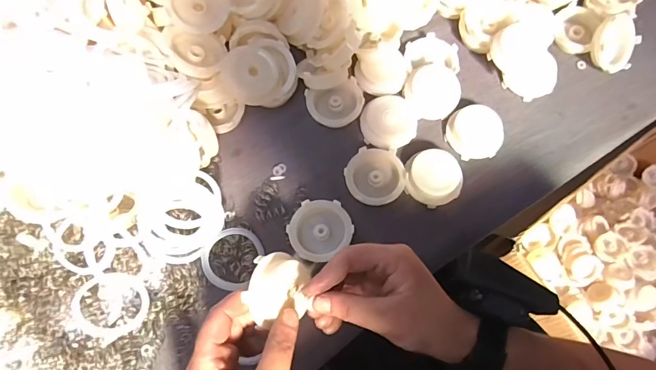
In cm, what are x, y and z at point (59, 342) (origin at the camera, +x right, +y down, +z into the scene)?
(-21.5, 12.8, 33.4)

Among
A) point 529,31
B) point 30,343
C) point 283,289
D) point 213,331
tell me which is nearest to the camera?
point 213,331

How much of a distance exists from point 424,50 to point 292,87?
141mm

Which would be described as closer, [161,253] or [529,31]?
[161,253]

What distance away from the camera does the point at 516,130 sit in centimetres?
38.5

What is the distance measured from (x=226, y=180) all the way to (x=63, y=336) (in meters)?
0.181

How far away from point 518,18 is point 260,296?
36.2 centimetres

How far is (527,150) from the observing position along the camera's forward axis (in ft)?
1.241

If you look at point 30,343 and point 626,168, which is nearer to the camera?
point 30,343

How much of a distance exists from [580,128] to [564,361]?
23.4 cm

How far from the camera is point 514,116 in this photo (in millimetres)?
390

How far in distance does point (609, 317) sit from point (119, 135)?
2.693ft

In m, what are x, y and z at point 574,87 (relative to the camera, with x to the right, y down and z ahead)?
(0.255, -0.100, 0.396)

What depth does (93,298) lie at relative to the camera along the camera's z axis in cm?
34.2

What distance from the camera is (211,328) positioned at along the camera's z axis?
0.255 meters

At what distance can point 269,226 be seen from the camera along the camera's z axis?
361 mm

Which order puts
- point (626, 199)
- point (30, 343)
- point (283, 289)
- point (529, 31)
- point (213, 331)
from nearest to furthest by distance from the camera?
1. point (213, 331)
2. point (283, 289)
3. point (30, 343)
4. point (529, 31)
5. point (626, 199)

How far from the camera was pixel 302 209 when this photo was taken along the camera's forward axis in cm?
35.2

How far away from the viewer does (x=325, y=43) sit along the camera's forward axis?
37.4cm

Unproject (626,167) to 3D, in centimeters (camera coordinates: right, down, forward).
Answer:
(71.8, -4.2, 90.6)

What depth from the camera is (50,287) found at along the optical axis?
1.125 ft

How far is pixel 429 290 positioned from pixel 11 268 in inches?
13.17

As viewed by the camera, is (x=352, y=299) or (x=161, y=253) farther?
(x=161, y=253)
